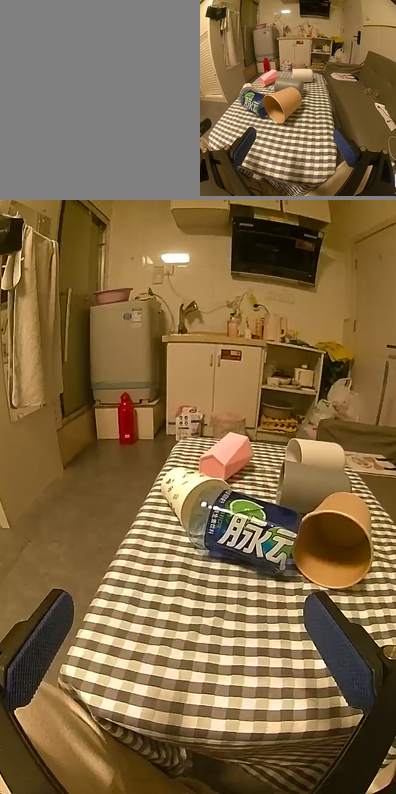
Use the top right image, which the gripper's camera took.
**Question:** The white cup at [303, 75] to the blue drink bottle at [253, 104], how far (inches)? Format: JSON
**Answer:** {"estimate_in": 10.6}

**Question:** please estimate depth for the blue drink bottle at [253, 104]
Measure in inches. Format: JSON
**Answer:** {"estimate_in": 9.8}

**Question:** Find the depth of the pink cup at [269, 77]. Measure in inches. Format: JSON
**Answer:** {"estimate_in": 16.9}

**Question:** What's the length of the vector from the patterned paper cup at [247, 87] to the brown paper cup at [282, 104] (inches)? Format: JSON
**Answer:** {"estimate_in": 7.0}

